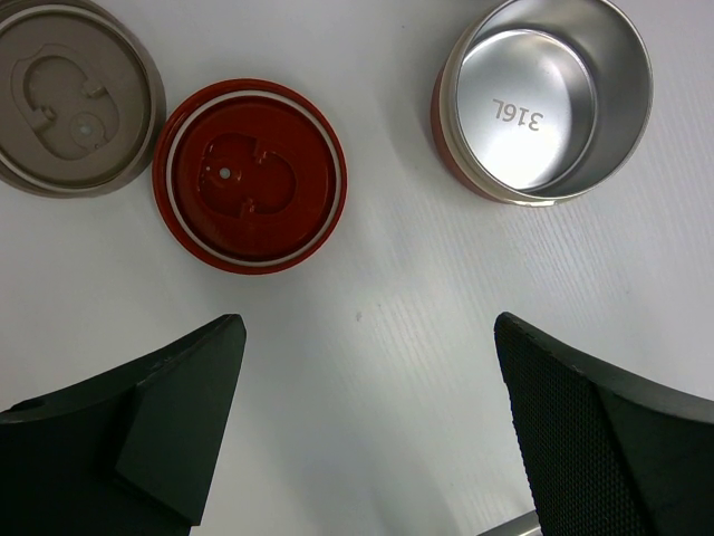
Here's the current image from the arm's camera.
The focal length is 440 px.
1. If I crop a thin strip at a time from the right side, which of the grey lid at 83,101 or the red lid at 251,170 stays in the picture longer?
The grey lid
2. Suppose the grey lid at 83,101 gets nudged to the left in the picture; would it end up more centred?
No
